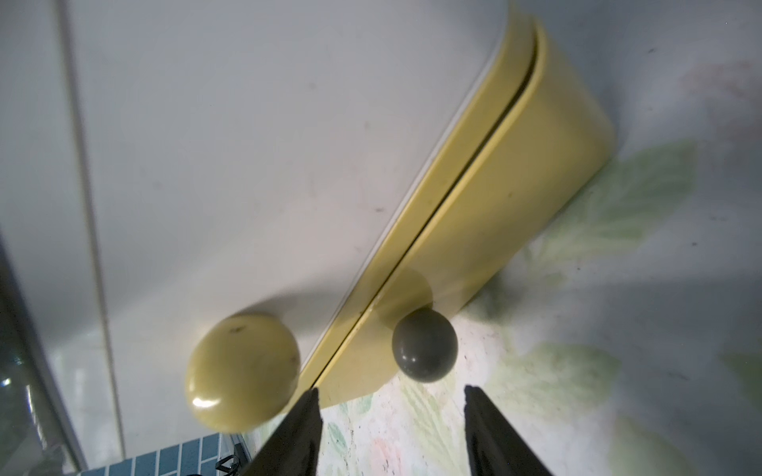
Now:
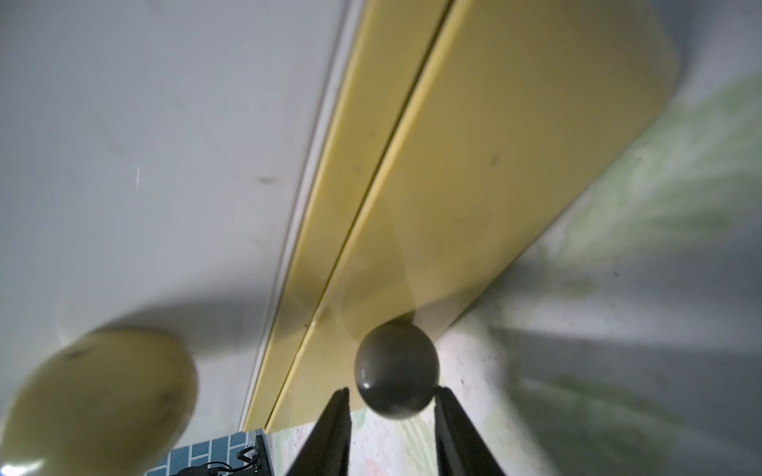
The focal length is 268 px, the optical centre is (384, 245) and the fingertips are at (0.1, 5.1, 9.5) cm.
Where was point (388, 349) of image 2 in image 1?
[421, 329]
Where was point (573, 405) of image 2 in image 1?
[551, 362]
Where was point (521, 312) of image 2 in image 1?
[512, 299]
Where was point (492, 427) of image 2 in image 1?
[492, 387]
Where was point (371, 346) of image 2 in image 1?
[407, 328]
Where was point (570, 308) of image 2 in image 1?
[548, 294]
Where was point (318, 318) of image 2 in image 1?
[374, 305]
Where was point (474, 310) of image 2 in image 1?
[475, 300]
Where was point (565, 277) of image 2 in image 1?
[544, 271]
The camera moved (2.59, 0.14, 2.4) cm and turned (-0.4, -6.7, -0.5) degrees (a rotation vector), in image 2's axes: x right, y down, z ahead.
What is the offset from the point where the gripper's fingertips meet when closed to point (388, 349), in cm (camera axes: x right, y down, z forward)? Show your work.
Match in image 1: (421, 329)
Lens distortion: small
Corrected for the turn = (421, 329) rotated by (0.4, 6.7, 0.5) degrees = (453, 329)
Parallax in x = 453 - 388 = 65 px
Pixels from centre = 453 - 384 = 69 px
Depth = (focal length * move right - pixels from centre * move ahead) / parallax = (268 * 2.59 - 69 * 2.4) / 65 = (694.12 - 165.6) / 65 = 528.52 / 65 = 8.1 cm
Right of the camera: about 0.1 cm
Down from the camera: about 2.9 cm
From the fingertips = (right, down, depth) - fingertips = (0.1, 2.9, 8.1) - (0.1, 5.1, 9.5) = (0.0, -2.2, -1.4) cm
Would closing now pinch that exact spot? no
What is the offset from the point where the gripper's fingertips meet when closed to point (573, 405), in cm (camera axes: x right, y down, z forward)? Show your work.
Match in image 1: (551, 362)
Lens distortion: small
Corrected for the turn = (551, 362) rotated by (0.4, 6.7, 0.5) degrees = (596, 371)
Parallax in y = 371 - 405 = -34 px
Pixels from centre = 371 - 245 = 126 px
Depth = (focal length * move down - pixels from centre * move ahead) / parallax = (268 * 0.14 - 126 * 2.4) / (-34) = (37.52 - 302.4) / (-34) = -264.88 / (-34) = 7.8 cm
Right of the camera: about 5.5 cm
Down from the camera: about 4.3 cm
From the fingertips = (right, down, depth) - fingertips = (5.5, 4.3, 7.8) - (0.1, 5.1, 9.5) = (5.4, -0.8, -1.7) cm
Would closing now pinch that exact spot? no
